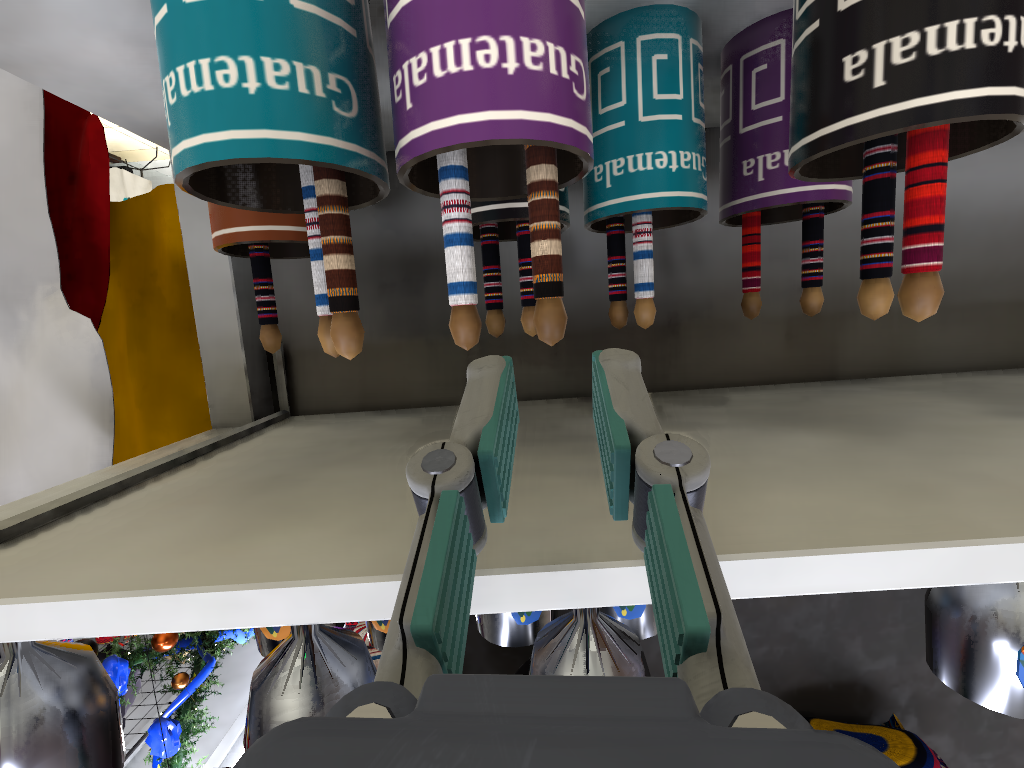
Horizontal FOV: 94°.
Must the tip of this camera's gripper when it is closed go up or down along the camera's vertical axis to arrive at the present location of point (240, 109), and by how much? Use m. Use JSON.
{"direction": "up", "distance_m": 0.095}

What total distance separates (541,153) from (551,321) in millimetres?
62

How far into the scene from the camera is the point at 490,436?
11.1cm

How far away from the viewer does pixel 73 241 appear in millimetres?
408

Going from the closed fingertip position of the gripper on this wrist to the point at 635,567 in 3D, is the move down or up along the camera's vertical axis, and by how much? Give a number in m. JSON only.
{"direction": "down", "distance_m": 0.051}

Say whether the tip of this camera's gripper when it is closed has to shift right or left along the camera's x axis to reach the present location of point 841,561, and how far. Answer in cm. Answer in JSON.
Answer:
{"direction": "right", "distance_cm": 9.5}

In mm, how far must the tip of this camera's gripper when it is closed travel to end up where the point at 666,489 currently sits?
48

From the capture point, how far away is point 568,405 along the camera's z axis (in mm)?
432

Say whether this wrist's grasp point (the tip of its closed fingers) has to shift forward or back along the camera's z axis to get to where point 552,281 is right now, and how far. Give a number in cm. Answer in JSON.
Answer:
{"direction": "forward", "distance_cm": 4.7}

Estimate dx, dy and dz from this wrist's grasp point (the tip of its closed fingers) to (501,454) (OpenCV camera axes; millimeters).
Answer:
(-15, 8, -19)

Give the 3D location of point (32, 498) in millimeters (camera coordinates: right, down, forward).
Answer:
(-268, 64, 266)

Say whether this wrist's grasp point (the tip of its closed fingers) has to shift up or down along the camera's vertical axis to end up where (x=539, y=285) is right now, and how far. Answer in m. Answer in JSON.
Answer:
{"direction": "up", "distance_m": 0.047}

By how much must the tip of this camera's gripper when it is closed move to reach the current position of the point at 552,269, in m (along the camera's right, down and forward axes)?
(0.003, -0.053, 0.047)

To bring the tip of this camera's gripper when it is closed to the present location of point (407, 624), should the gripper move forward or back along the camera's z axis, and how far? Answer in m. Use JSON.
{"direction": "back", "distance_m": 0.061}

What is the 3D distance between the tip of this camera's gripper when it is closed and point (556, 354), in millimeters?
334

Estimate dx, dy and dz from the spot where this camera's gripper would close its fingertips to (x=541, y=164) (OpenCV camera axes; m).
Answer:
(-0.001, -0.090, 0.041)

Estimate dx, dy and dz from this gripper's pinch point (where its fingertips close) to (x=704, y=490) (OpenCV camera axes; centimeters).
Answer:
(2.7, 1.3, -3.8)

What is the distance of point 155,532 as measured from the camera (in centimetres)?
20.6
